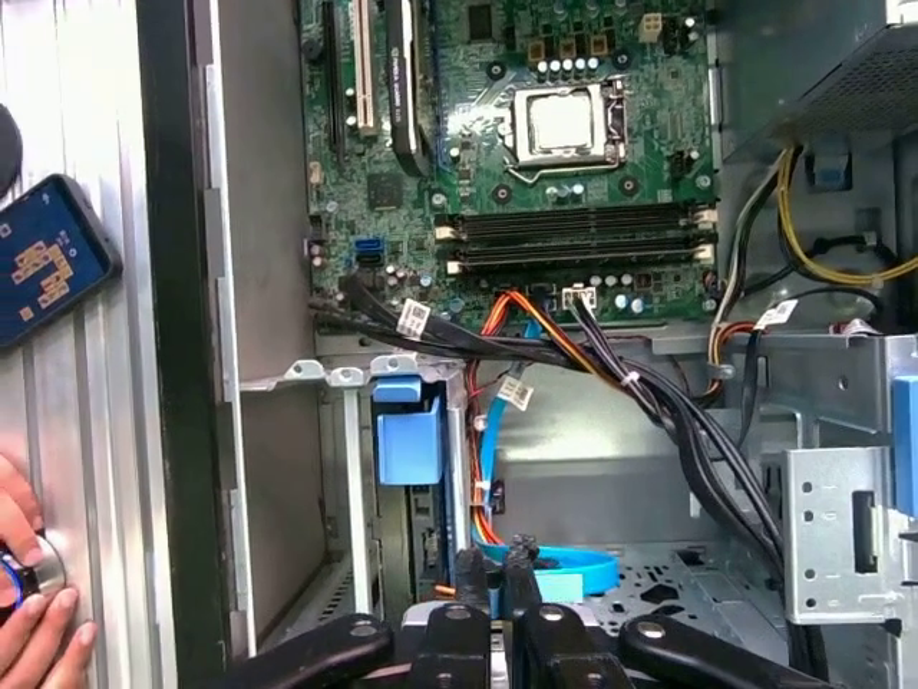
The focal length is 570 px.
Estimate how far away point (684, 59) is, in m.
0.34
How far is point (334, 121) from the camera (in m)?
0.34
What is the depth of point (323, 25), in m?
0.35
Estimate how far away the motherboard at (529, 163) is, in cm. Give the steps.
Actual size ≈ 24.5 cm
Endpoints: (309, 163), (713, 163)
Size in the image = 713 − 309 = 404 px
Distance from the camera = focal length × actual size ÷ size in the image = 570 × 24.5 ÷ 404 = 34.6 cm
